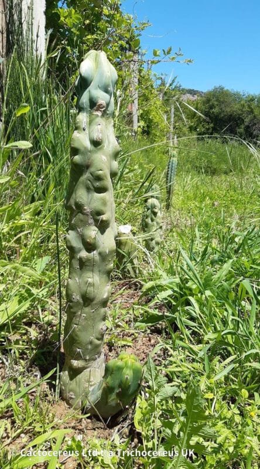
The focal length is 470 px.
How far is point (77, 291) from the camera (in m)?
0.818
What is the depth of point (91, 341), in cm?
84.4
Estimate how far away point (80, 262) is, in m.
0.804
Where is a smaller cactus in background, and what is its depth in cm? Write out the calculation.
Pixel: (171, 174)
Edges: (167, 209), (175, 136)
Span in the image = sqrt((175 - 167)^2 + (209 - 136)^2) = 73 px
True span ≈ 34.0 cm
Distance from the camera = focal length * true span / span in the image = 470 * 34.0 / 73 = 218.9 cm
